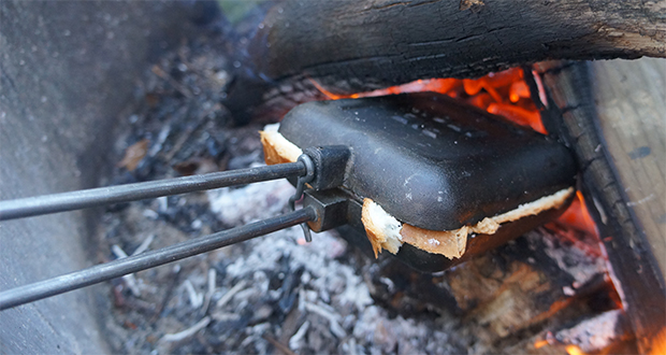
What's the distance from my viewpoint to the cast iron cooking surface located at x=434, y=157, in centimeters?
About 20.3 cm from the camera.
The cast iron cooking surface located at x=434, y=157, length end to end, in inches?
5.5 in end to end.
